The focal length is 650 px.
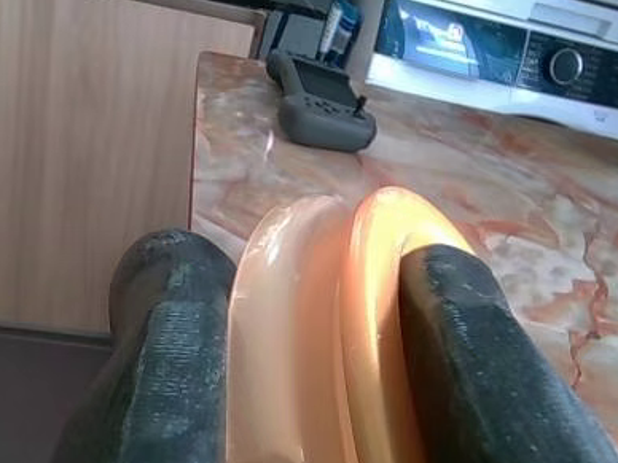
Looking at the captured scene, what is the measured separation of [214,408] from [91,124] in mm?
1029

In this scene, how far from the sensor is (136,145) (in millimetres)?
1046

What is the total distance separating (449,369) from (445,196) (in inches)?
20.42

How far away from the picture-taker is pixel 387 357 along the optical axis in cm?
7.6

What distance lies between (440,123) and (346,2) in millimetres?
317

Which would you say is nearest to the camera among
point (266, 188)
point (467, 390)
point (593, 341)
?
point (467, 390)

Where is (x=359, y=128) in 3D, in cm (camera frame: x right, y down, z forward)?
(4.6, -9.4, 59.1)

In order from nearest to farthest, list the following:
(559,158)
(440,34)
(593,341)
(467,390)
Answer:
(467,390) < (593,341) < (559,158) < (440,34)

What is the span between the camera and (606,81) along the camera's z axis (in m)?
0.982

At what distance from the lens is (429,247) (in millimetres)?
98

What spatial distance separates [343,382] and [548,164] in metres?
0.712

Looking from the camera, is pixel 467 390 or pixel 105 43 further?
pixel 105 43

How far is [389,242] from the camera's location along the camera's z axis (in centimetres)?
9.7

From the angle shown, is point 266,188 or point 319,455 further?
point 266,188

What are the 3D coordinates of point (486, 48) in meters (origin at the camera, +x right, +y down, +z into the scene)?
(0.251, -0.259, 0.933)

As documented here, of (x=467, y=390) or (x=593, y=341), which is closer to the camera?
(x=467, y=390)

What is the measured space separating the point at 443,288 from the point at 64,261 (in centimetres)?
115.4

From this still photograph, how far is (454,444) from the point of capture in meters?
0.064

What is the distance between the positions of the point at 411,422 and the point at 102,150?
1041mm

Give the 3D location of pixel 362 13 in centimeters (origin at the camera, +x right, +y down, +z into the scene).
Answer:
(7.8, -31.7, 94.9)

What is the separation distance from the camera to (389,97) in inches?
31.25

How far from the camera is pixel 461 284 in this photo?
0.084 m

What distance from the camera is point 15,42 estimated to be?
93.5 centimetres
